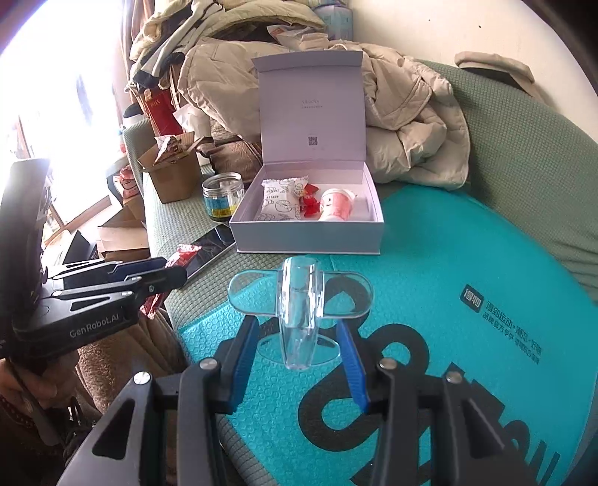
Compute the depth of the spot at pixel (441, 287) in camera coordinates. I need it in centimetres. 28.1 cm.
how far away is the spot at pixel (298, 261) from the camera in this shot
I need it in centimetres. 11.9 cm.
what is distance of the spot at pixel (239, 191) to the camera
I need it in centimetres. 39.8 cm.
